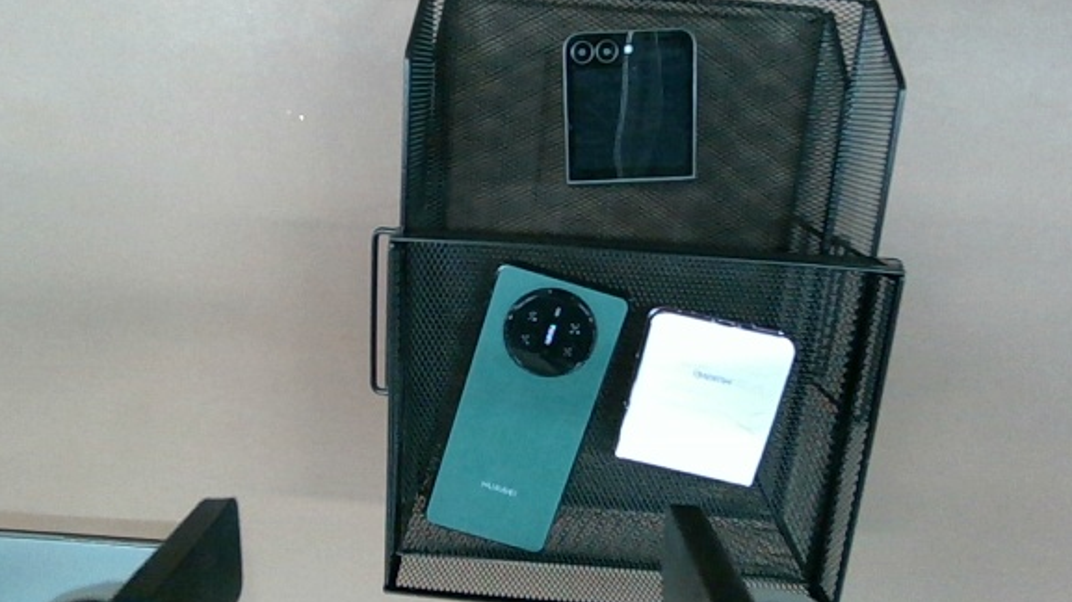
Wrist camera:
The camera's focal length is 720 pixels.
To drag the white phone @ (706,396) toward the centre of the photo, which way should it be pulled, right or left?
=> Left.
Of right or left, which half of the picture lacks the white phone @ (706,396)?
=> Left.
